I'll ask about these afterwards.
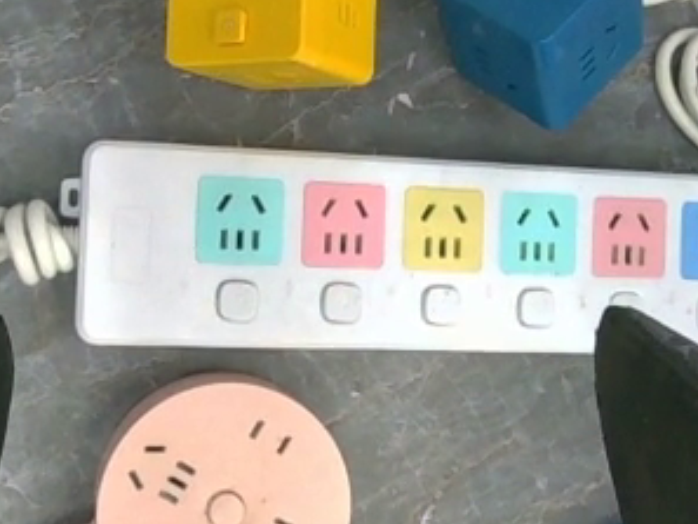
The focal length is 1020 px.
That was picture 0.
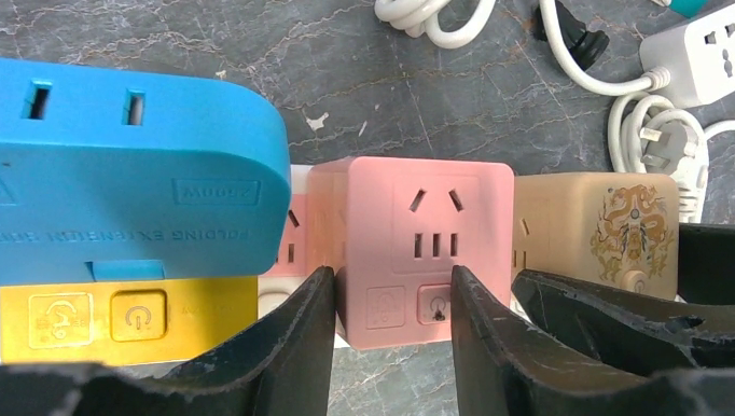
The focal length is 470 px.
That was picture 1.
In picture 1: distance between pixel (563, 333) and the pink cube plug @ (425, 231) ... 0.066 m
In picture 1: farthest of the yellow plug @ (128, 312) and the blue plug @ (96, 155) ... The yellow plug
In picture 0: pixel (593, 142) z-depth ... 0.466 m
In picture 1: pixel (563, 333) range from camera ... 0.160 m
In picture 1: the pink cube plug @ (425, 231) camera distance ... 0.145 m
